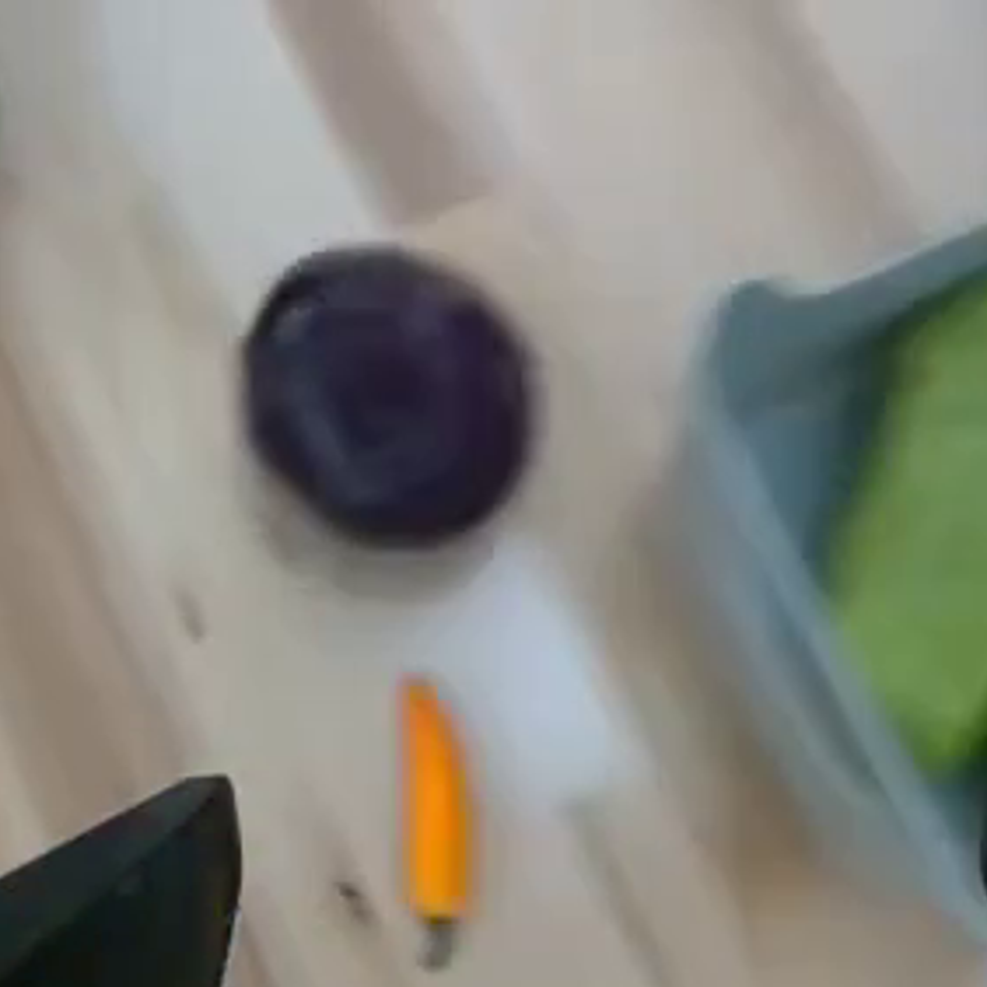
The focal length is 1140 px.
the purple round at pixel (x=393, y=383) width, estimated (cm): 6
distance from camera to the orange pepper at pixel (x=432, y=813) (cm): 25
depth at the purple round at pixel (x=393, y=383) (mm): 228
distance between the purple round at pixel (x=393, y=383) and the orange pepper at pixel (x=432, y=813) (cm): 9
